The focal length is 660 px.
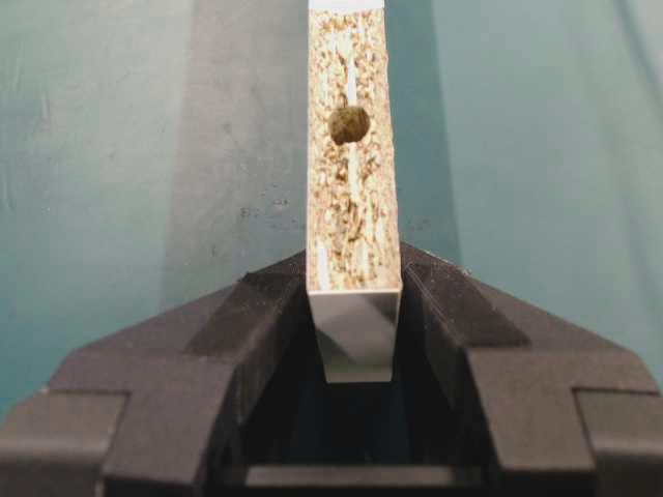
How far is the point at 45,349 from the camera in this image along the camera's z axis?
153 millimetres

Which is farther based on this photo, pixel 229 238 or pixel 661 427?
pixel 229 238

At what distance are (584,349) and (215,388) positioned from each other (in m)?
0.04

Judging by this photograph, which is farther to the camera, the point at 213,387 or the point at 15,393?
the point at 15,393

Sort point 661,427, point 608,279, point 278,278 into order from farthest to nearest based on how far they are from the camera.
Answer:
point 608,279, point 278,278, point 661,427

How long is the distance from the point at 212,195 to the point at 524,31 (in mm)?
96

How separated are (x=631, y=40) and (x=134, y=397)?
16.5 centimetres

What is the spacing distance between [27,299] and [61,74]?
0.07 meters

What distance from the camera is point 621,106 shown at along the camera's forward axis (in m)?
0.17

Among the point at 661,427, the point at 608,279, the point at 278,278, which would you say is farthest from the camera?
the point at 608,279

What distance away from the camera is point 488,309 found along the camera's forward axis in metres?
0.10

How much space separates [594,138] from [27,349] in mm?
147

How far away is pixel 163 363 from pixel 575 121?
0.429 ft

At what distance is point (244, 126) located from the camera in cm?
17.4

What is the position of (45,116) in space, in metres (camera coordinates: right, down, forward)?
(-0.075, -0.035, 0.179)

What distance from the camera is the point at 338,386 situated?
0.14 metres

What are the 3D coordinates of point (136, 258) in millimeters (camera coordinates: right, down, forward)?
(-45, 4, 160)

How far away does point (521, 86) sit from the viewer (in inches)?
6.82

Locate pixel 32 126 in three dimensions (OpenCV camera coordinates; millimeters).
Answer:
(-78, -32, 178)

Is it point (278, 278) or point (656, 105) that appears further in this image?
point (656, 105)

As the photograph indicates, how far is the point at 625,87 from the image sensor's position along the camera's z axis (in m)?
0.17

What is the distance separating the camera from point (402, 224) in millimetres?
159

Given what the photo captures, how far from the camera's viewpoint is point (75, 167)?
0.17m
